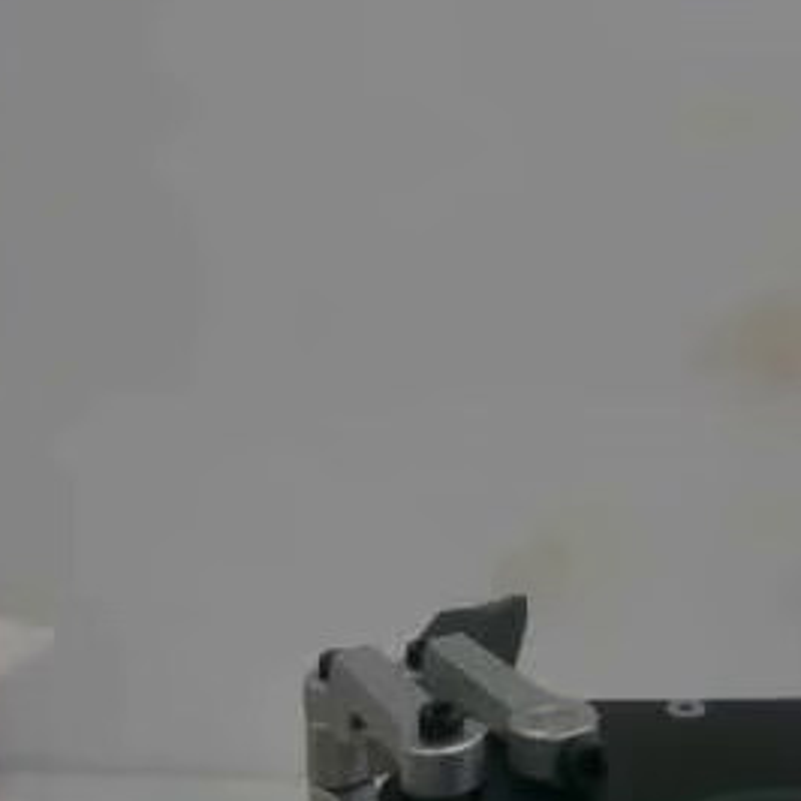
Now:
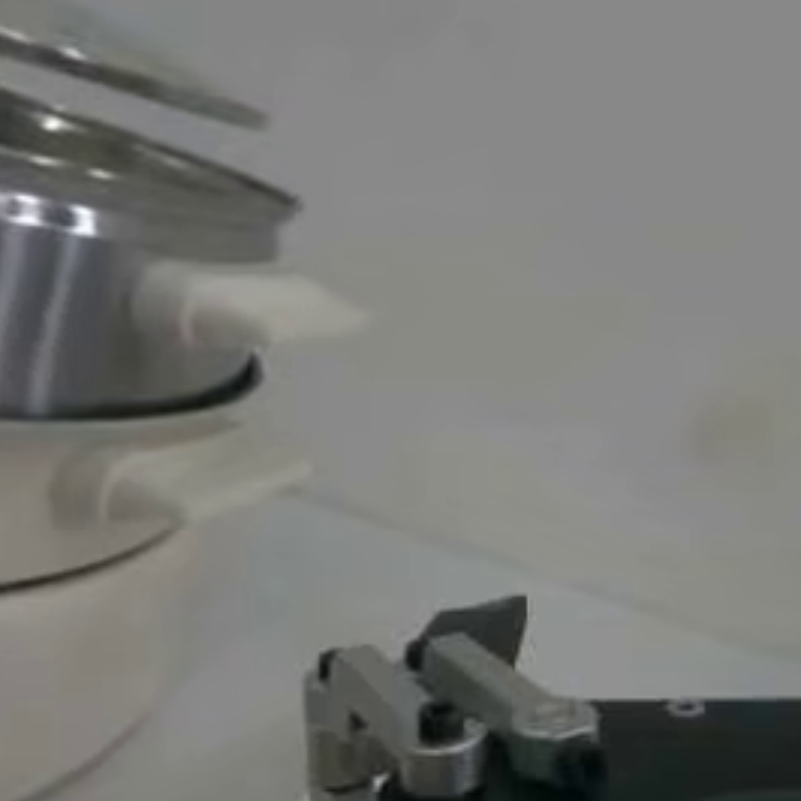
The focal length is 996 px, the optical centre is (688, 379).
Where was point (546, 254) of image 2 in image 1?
[308, 452]
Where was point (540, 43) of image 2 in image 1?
[253, 249]
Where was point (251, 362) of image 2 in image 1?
out of view
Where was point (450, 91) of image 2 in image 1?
[172, 316]
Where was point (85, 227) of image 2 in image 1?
out of view
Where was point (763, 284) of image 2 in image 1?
[530, 428]
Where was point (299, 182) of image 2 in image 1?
[34, 442]
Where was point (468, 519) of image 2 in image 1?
[292, 736]
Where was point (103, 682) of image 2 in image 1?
out of view
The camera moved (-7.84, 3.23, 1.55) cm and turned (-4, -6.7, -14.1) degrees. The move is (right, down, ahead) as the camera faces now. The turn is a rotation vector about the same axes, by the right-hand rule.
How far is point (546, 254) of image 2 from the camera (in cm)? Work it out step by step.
Match in image 1: (308, 452)
Lens distortion: small
Corrected for the turn = (308, 452) rotated by (4, 6.7, 14.1) degrees = (437, 304)
Shift in x = 437 − 546 = -109 px
Pixels from centre = 437 − 688 = -251 px
Depth = (focal length × move right − pixels from centre × move ahead) / shift = (996 × (-7.84) − (-251) × 1.55) / (-109) = (-7808.64 − (-389.05)) / (-109) = -7419.59 / (-109) = 68.1 cm
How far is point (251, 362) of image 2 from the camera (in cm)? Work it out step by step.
Match in image 1: out of view, so can't triangulate
Estimated depth ≈ 36.8 cm
